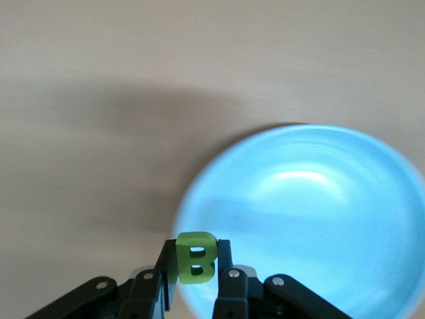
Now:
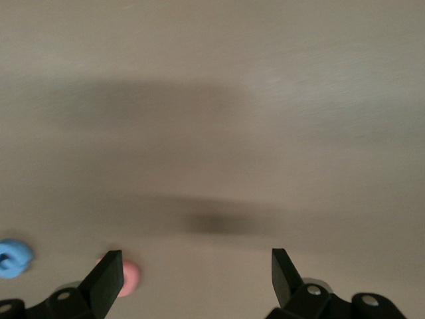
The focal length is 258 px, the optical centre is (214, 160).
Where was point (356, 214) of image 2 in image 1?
[61, 254]
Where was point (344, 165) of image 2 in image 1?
[42, 210]
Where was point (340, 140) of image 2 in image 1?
[35, 189]
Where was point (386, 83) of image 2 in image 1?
[64, 143]
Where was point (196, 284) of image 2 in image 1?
out of view
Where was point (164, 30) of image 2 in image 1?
out of view
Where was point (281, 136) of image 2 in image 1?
out of view
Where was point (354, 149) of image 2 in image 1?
[49, 197]
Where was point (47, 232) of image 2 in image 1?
out of view
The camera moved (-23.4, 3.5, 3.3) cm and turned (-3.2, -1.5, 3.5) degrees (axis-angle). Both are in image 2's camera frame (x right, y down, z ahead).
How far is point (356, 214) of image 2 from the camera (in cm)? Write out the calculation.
In image 1: (61, 254)
Lens distortion: small
Without the rotation = (61, 254) rotated by (3.2, 1.5, -3.5) degrees = (78, 245)
Disparity in x = 78 - 356 = -278 px
Pixels from centre = 78 - 214 = -136 px
Depth = (focal length · move right - pixels from centre · move ahead) / disparity = (258 · (-23.4) - (-136) · 3.3) / (-278) = (-6037.2 - (-448.8)) / (-278) = -5588.4 / (-278) = 20.1 cm
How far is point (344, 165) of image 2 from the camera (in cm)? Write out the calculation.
In image 1: (42, 210)
Lens distortion: small
Without the rotation = (42, 210) rotated by (3.2, 1.5, -3.5) degrees = (56, 204)
Disparity in x = 56 - 344 = -288 px
Pixels from centre = 56 - 214 = -158 px
Depth = (focal length · move right - pixels from centre · move ahead) / disparity = (258 · (-23.4) - (-158) · 3.3) / (-288) = (-6037.2 - (-521.4)) / (-288) = -5515.8 / (-288) = 19.2 cm
